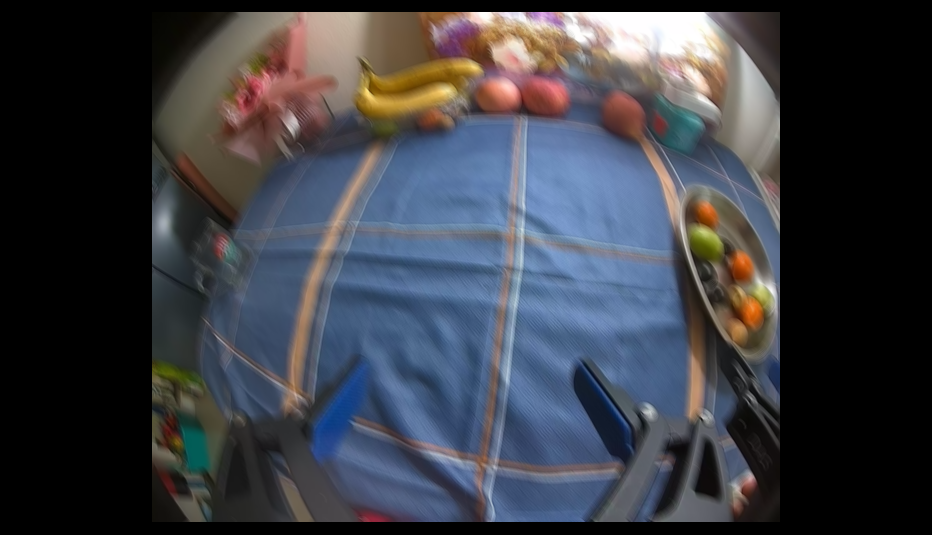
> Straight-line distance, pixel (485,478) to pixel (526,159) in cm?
approx 34.0 centimetres
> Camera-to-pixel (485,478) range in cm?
It's roughly 15.2 centimetres from the lens.
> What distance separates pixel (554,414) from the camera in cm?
Around 16.5 centimetres.
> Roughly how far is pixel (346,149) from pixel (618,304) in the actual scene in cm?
Straight line: 47.9 centimetres.
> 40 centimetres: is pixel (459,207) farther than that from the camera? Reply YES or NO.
NO
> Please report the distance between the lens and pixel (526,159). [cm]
Estimated at 26.3 centimetres.
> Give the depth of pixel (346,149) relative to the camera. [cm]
34.7 centimetres, roughly.
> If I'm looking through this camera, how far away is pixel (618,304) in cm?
Maybe 18.9 centimetres.
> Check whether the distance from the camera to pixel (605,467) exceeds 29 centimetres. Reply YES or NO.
NO
